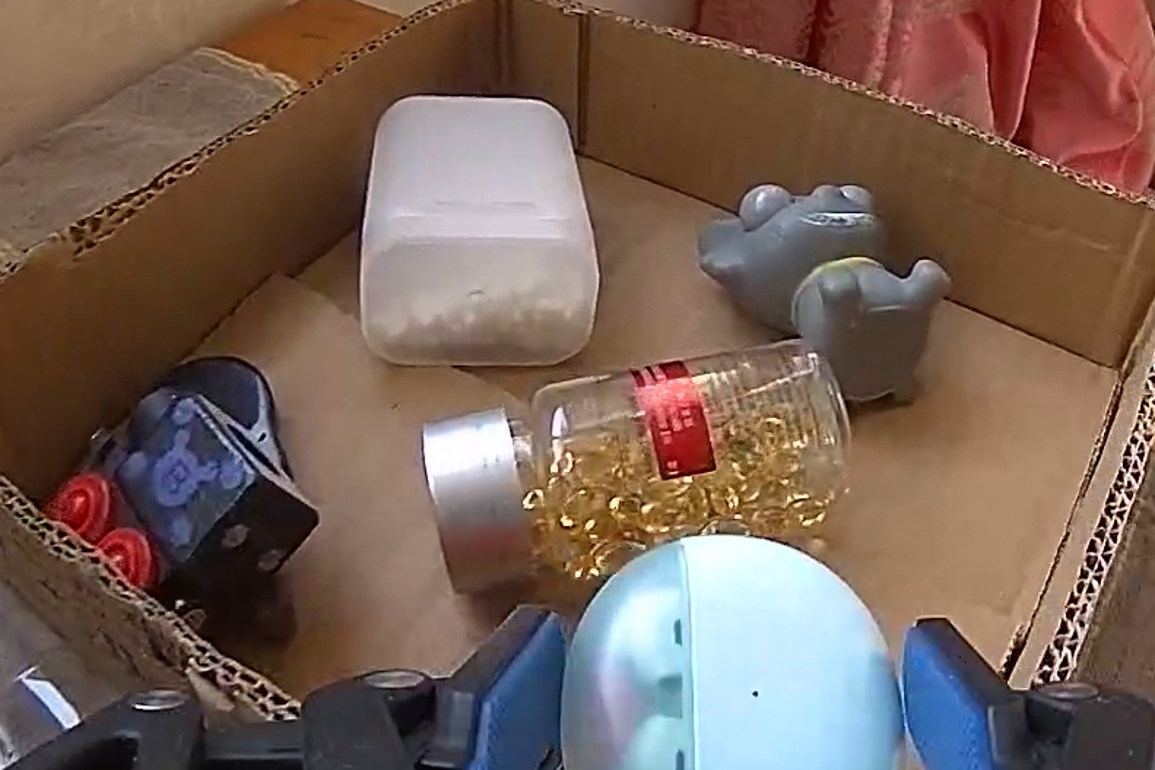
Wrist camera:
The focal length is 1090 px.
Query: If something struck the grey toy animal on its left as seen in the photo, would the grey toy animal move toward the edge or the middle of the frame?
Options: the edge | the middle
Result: the edge
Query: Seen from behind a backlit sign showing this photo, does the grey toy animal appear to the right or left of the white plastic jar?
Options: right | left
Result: left
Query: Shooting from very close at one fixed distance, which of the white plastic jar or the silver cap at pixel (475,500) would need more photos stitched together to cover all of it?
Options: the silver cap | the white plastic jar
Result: the white plastic jar
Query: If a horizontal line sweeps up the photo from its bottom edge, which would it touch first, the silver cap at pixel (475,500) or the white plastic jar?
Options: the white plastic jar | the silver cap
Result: the silver cap
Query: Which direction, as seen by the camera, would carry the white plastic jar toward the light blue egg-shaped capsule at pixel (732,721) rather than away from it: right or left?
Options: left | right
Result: right
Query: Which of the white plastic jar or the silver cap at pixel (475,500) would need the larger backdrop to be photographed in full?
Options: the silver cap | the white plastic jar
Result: the white plastic jar
